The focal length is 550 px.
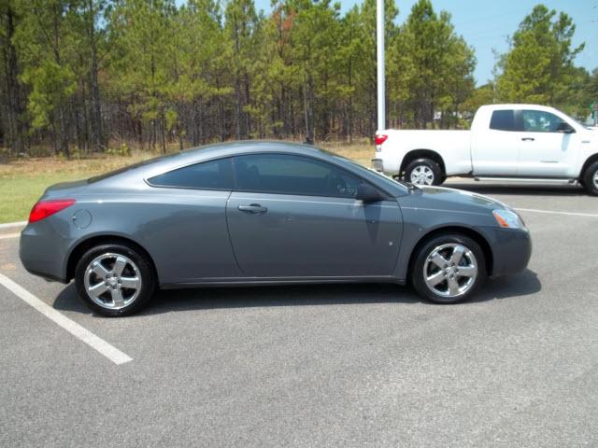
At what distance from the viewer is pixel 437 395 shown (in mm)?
3367

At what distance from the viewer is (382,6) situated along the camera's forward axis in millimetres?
17234

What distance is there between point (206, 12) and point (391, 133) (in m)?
21.4

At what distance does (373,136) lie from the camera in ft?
128

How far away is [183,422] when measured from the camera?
311 centimetres

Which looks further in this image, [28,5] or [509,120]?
[28,5]

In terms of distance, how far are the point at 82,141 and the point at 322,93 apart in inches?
659

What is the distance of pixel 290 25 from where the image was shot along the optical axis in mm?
33031

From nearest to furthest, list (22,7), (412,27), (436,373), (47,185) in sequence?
(436,373) → (47,185) → (22,7) → (412,27)

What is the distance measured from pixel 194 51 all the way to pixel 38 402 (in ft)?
90.7

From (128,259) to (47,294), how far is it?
1.36 meters

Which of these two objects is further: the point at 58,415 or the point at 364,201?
the point at 364,201

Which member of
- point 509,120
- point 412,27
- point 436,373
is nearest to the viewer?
point 436,373

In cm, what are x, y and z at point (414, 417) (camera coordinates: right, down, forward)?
(65, 109, 312)

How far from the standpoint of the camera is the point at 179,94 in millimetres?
29219

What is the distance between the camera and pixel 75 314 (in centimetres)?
494

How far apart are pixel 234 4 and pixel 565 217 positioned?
2591cm

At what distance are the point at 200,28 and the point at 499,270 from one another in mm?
27287

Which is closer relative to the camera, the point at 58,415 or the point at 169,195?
the point at 58,415

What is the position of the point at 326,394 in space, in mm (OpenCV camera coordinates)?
(169, 1047, 3396)

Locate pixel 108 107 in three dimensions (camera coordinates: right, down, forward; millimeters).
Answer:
(-15937, -9750, 46344)

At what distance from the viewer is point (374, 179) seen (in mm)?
4977

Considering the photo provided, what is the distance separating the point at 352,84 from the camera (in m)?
36.6
